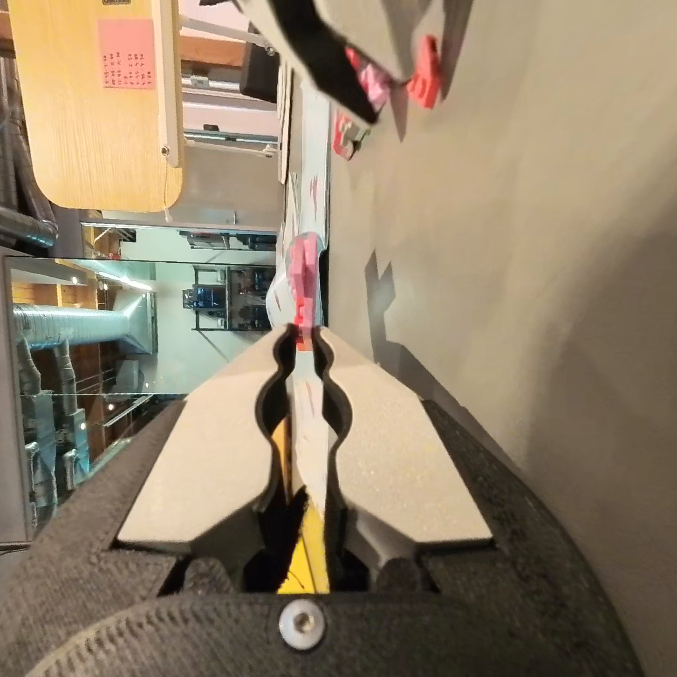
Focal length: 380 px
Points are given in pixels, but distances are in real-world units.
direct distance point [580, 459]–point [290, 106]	54.9 centimetres.
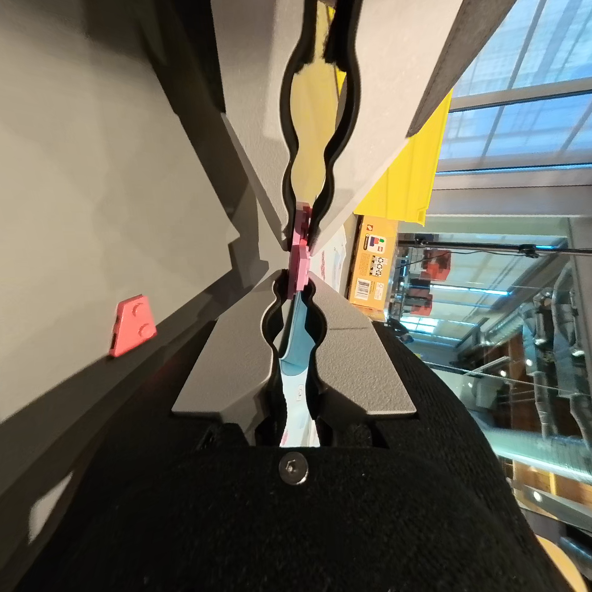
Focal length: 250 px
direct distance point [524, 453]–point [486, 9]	542.8 centimetres.
